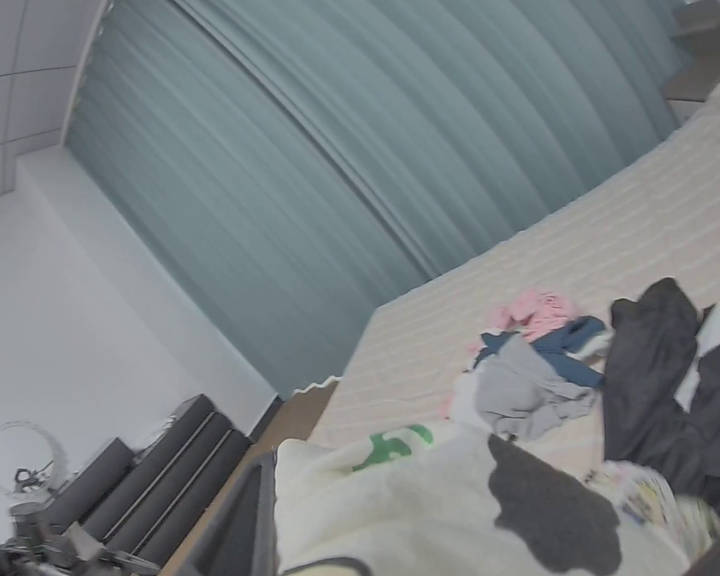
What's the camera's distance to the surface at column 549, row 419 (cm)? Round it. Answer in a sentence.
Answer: I'd estimate 53 cm.
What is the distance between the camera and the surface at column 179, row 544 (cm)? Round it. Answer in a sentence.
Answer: Its depth is about 146 cm.
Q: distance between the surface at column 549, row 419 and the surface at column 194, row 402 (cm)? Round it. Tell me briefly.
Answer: roughly 216 cm
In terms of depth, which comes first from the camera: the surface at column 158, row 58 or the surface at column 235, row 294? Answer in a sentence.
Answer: The surface at column 158, row 58 is closer.
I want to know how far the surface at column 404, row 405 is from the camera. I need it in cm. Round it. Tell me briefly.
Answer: Close to 86 cm.
